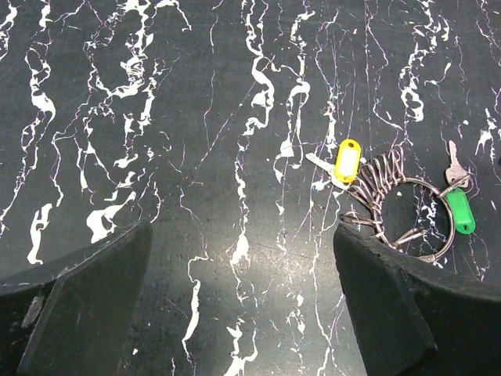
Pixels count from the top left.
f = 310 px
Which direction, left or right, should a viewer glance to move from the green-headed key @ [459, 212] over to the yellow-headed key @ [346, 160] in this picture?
left

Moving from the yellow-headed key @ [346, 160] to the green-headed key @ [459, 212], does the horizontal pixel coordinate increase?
yes

